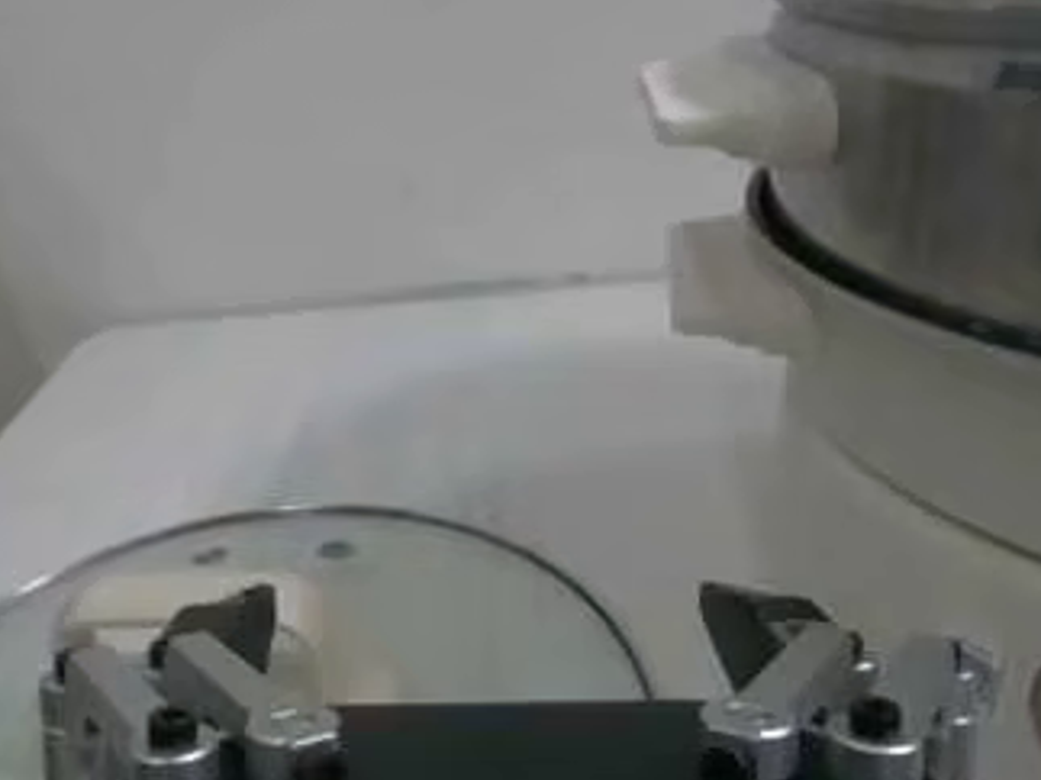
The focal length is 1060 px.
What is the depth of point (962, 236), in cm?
23.7
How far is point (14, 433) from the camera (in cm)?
58.1
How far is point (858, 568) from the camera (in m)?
0.305
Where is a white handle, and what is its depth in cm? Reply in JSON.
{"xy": [736, 98], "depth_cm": 27.5}
